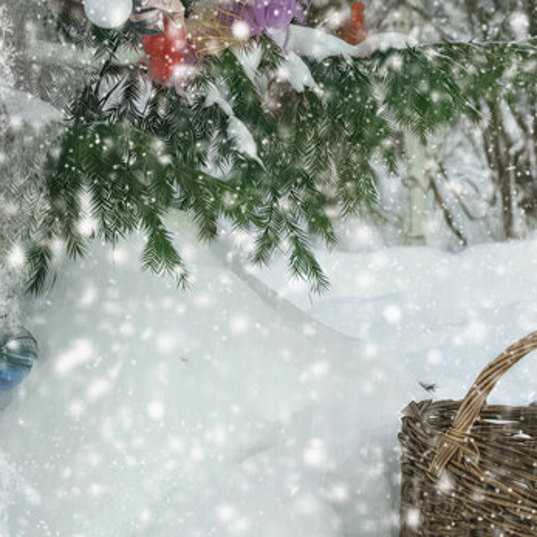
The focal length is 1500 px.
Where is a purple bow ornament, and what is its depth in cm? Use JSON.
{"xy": [262, 13], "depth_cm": 197.7}
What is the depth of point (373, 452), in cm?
201.2
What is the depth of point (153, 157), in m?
1.83
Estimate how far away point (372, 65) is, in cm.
207.9
